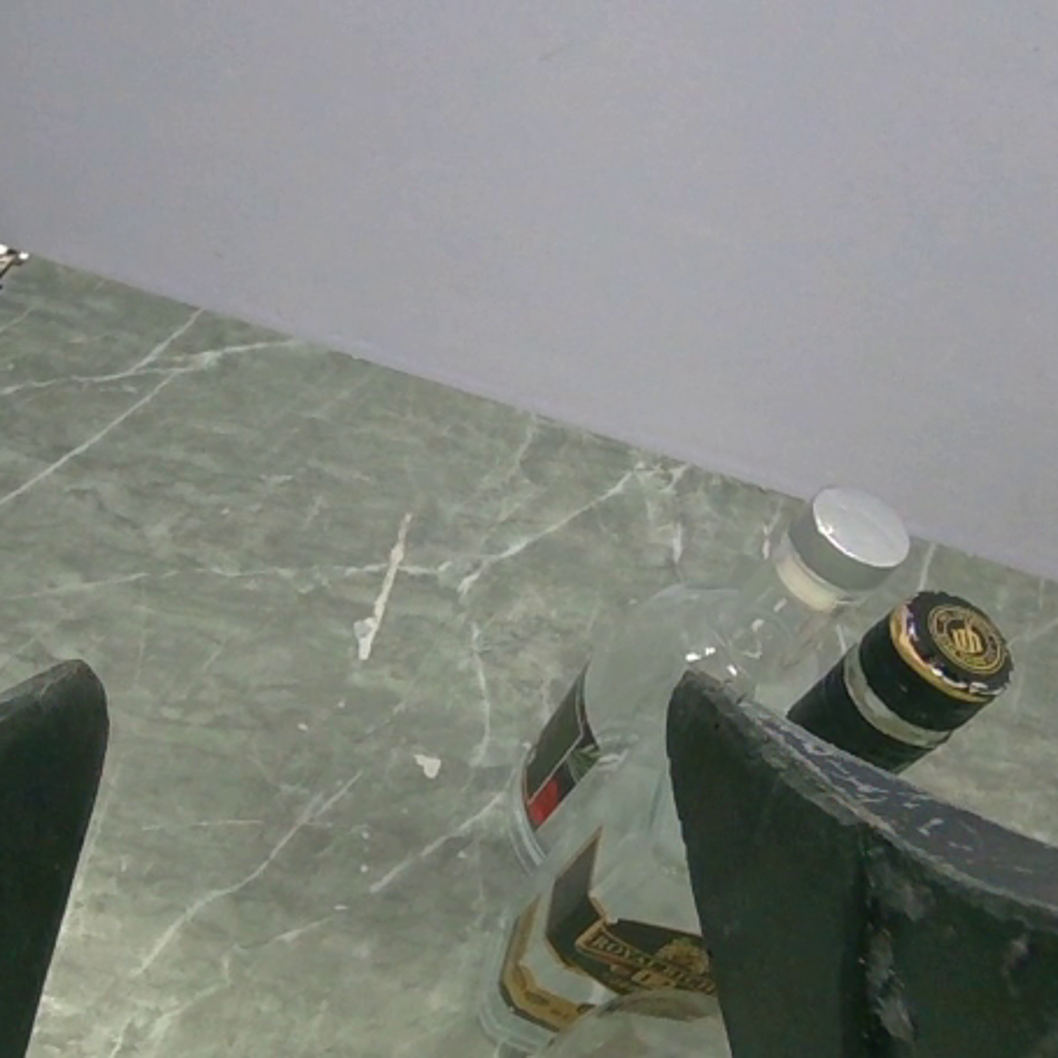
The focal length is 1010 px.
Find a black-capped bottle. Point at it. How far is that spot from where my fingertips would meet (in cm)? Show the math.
Where the fingertips would meet: pixel (382, 684), depth ≈ 14.9 cm
Black-capped bottle: pixel (924, 669), depth ≈ 21.9 cm
Forward = object depth − fingertip depth = 21.9 − 14.9 = 7.0 cm
Right of the fingertips ≈ 11.6 cm
Down from the fingertips ≈ 0.5 cm
Total distance = √(forward² + right² + down²) = √(7.0² + 11.6² + 0.5²) = 13.6 cm
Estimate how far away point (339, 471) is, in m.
0.59
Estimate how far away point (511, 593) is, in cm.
56.5
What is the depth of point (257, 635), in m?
0.51
